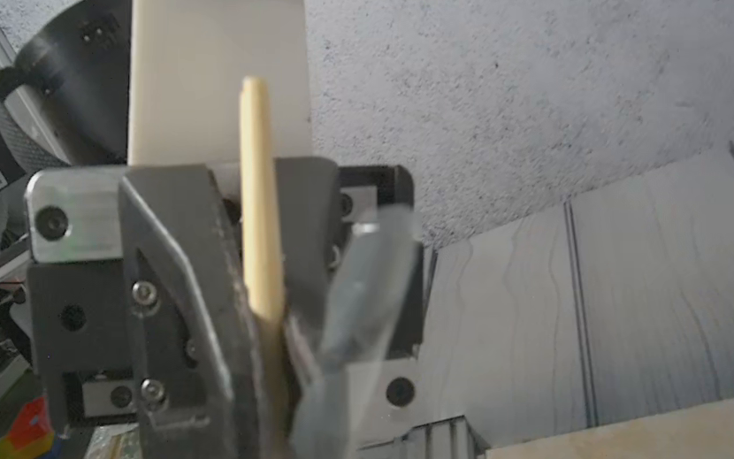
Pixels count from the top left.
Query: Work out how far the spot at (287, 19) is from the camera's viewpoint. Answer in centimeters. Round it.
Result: 14 cm
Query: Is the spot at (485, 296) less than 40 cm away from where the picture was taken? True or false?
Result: False
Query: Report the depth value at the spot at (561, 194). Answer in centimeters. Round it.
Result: 58 cm
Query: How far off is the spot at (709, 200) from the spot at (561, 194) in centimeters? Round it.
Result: 12 cm
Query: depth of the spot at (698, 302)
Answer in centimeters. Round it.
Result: 61 cm
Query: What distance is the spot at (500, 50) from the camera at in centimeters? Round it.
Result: 53 cm
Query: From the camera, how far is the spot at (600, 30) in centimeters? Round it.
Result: 52 cm
